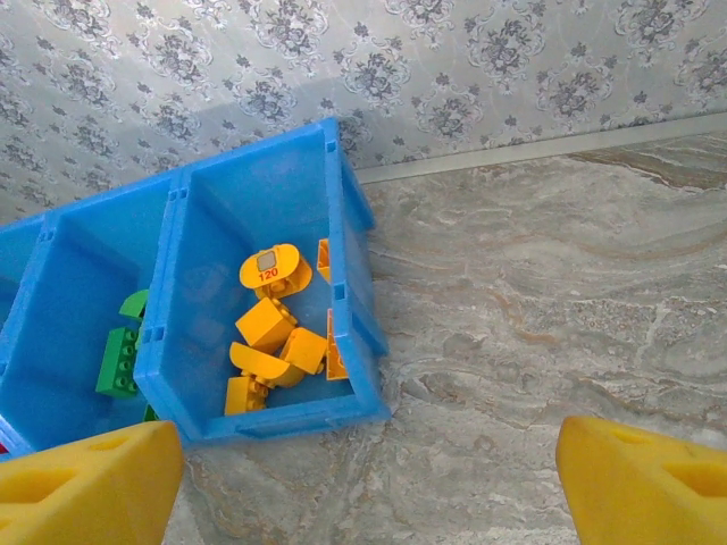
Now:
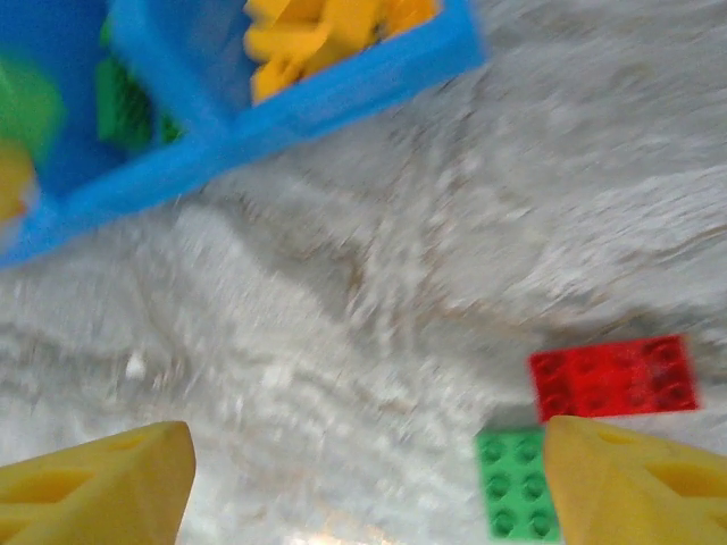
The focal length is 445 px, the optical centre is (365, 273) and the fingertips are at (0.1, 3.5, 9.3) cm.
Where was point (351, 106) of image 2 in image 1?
[294, 428]
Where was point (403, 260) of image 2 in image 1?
out of view
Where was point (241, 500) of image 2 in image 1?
out of view
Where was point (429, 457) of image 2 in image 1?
out of view
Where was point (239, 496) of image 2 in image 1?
out of view
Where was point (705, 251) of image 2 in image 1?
out of view
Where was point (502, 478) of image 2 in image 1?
out of view
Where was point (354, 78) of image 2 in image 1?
[296, 418]
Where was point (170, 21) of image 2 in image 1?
[173, 371]
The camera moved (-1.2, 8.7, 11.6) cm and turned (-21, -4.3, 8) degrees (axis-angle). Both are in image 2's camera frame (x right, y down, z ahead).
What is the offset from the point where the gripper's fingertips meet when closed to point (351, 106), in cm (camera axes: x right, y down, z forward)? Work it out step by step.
Match in image 1: (294, 428)
Lens distortion: small
Corrected for the turn = (294, 428) rotated by (21, 4.3, -8) degrees = (341, 264)
Parallax in y = 264 - 106 = 158 px
Pixels from centre = 264 - 273 = -9 px
Depth = (focal length · move down - pixels from centre · move ahead) / parallax = (445 · 8.7 - (-9) · 11.6) / 158 = (3871.5 - (-104.4)) / 158 = 3975.9 / 158 = 25.2 cm
Right of the camera = (x - centre x) · depth / focal length = (351 - 365) · 25.2 / 445 = -0.8 cm
Down from the camera = (y - centre y) · depth / focal length = (106 - 273) · 25.2 / 445 = -9.5 cm
Offset = (right, down, depth) - fingertips = (-0.8, -9.5, 25.2) - (0.1, 3.5, 9.3) = (-0.9, -13.0, 15.9) cm
Between the fingers? no
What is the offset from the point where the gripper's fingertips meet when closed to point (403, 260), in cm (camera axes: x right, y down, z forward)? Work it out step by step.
Match in image 1: out of view, so can't triangulate
Estimated depth ≈ 26.1 cm
Right of the camera = (x - centre x) · depth / focal length = (403 - 365) · 26.1 / 445 = 2.2 cm
Down from the camera = (y - centre y) · depth / focal length = (260 - 273) · 26.1 / 445 = -0.8 cm
Offset = (right, down, depth) - fingertips = (2.2, -0.8, 26.1) - (0.1, 3.5, 9.3) = (2.1, -4.3, 16.8) cm
Between the fingers? no
